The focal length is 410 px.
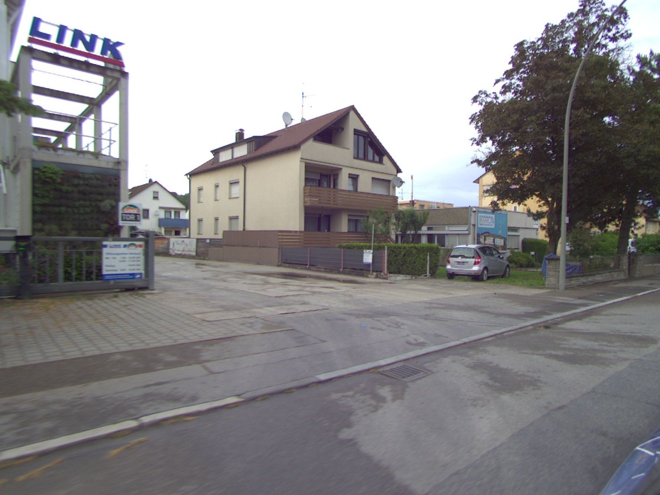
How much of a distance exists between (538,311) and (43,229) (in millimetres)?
13141

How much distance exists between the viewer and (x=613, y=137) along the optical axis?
16127 mm

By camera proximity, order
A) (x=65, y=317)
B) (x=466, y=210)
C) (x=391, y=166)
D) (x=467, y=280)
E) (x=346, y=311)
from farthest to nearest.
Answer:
1. (x=466, y=210)
2. (x=391, y=166)
3. (x=467, y=280)
4. (x=346, y=311)
5. (x=65, y=317)

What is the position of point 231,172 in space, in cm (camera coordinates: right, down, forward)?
(-748, -546, 3103)

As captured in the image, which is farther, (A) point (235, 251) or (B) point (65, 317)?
(A) point (235, 251)

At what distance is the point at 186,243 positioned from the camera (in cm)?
3291

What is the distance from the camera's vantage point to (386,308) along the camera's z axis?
9467 millimetres

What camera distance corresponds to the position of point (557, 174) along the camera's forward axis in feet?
56.2

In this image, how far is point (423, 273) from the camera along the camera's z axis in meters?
20.0

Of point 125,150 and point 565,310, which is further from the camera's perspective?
point 125,150

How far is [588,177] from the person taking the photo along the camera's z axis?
18.6 meters

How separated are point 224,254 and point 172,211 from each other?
32769mm

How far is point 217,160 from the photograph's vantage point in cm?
3371

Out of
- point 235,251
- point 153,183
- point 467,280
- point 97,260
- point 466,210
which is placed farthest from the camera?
point 153,183

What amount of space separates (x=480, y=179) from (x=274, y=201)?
34.6 meters

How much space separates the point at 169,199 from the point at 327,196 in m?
38.4

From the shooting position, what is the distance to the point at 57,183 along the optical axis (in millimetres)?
11379

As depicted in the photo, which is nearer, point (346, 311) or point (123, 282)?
point (346, 311)

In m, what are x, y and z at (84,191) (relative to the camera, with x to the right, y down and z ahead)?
(-7.19, -1.57, 11.87)

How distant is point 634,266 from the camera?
21.4 metres

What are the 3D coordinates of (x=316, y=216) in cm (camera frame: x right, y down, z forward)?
(-93, -202, 2770)

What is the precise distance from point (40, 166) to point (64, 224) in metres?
1.63

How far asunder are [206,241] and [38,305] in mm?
21951
